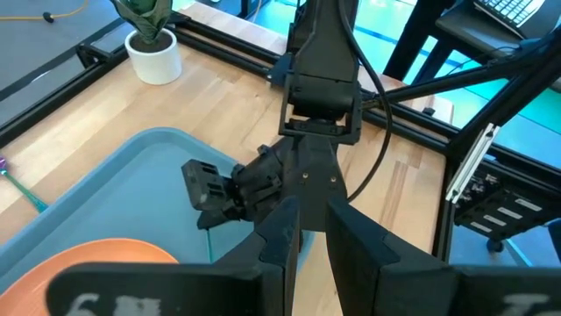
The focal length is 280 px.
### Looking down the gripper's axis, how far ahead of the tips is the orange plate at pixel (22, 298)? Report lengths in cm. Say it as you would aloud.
Sixteen centimetres

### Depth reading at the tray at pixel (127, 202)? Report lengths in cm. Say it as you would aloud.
Forty-five centimetres

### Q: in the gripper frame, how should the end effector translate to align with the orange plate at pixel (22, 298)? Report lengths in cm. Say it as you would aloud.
Thirty-two centimetres left, twenty-one centimetres down

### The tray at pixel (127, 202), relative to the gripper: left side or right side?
Left

